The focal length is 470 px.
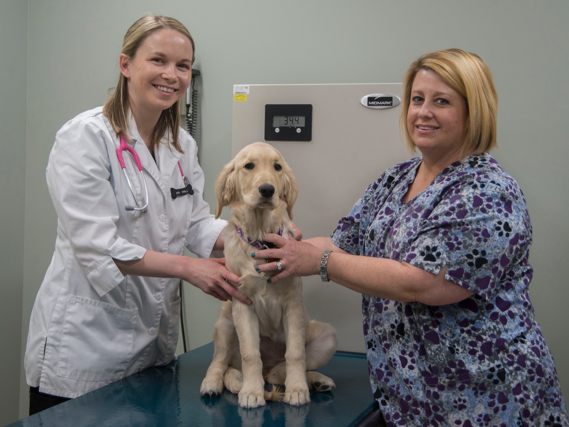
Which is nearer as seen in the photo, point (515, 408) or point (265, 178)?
point (515, 408)

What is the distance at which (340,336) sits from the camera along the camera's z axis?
2.13 m

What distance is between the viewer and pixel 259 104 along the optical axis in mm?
2237

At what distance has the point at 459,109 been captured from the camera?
51.7 inches

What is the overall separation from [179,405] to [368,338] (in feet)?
1.96

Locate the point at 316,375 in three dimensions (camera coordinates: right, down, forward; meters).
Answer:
(0.11, 0.53, 1.55)

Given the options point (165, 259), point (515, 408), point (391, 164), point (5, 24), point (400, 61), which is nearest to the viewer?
point (515, 408)

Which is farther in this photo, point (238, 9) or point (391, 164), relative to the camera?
point (238, 9)

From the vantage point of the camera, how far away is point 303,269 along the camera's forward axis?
1412 mm

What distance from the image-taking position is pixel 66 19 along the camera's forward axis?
3.06 metres

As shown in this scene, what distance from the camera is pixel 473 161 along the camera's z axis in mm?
1314

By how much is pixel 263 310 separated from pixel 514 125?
160cm

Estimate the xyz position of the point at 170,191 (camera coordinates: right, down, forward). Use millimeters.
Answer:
(-415, -80, 1726)

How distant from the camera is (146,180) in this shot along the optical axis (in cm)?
165

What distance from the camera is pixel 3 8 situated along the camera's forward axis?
9.60ft

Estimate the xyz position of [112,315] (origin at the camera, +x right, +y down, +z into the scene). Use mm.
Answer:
(-578, 345, 1603)

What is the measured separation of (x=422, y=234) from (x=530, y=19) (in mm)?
1634

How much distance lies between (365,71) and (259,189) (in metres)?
1.36

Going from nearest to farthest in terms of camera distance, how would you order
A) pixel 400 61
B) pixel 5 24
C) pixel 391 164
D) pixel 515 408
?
pixel 515 408, pixel 391 164, pixel 400 61, pixel 5 24

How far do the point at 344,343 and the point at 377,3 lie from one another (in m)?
1.74

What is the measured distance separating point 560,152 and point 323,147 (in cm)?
115

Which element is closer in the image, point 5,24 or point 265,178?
point 265,178

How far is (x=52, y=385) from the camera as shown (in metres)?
1.57
